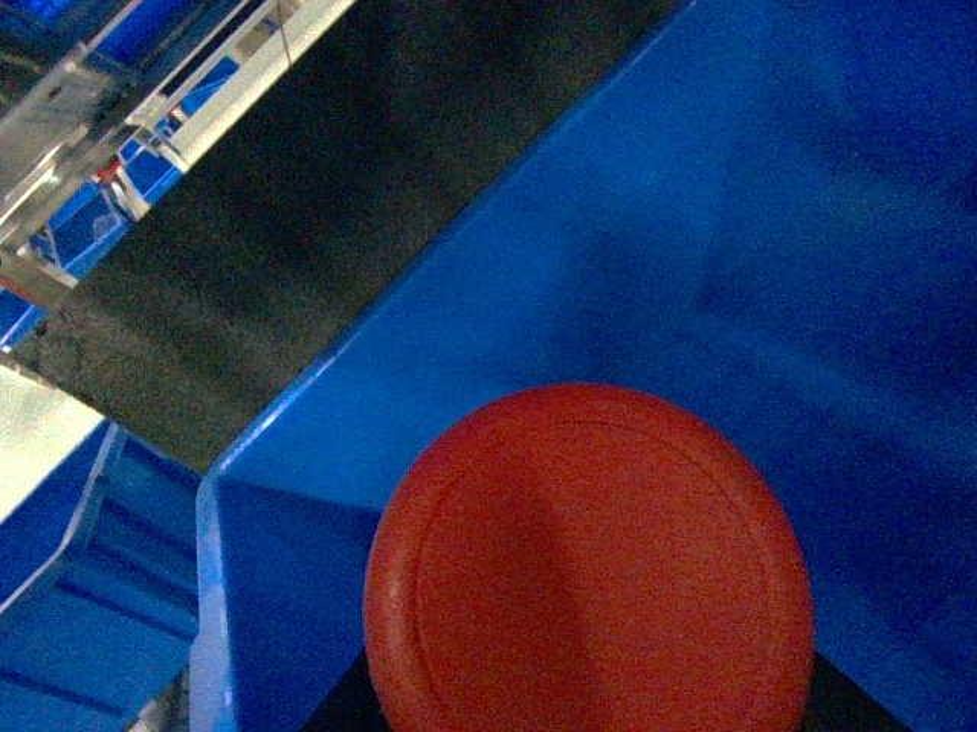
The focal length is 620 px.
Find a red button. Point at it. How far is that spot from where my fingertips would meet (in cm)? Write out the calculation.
Where the fingertips would meet: at (557, 519), depth: about 10.0 cm
Red button: at (588, 557), depth: about 6.4 cm
Forward = object depth - fingertip depth = 6.4 - 10.0 = -3.6 cm
Right of the fingertips: about 0.0 cm
Down from the fingertips: about -0.4 cm
Distance = sqrt(forward^2 + right^2 + down^2) = sqrt((-3.6)^2 + 0.0^2 + (-0.4)^2) = 3.6 cm
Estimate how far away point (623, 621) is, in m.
0.062
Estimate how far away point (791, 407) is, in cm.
33.5
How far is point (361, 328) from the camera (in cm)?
30.5
